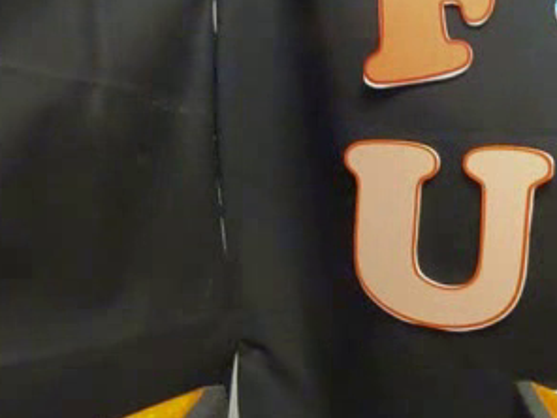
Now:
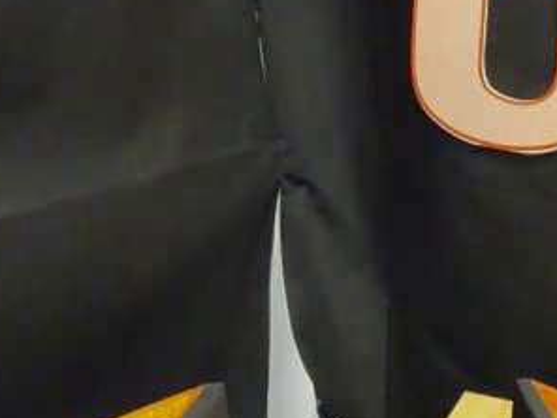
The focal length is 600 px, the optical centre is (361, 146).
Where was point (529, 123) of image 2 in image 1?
[455, 305]
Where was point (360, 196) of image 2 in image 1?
[307, 357]
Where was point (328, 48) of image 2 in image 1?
[281, 226]
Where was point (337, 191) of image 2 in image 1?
[290, 351]
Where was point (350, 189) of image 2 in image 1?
[299, 350]
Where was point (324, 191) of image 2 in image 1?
[277, 353]
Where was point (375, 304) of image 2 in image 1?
out of view
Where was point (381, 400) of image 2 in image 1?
out of view
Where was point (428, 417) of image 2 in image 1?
out of view
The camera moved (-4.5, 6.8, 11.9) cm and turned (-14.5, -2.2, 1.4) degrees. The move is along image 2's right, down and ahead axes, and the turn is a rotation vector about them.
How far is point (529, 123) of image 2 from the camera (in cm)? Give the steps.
Match in image 1: (455, 305)
Lens distortion: too large to triangulate
Estimated depth ≈ 74.7 cm
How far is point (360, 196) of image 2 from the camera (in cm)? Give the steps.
Match in image 1: (307, 357)
Lens distortion: too large to triangulate
Estimated depth ≈ 93.8 cm
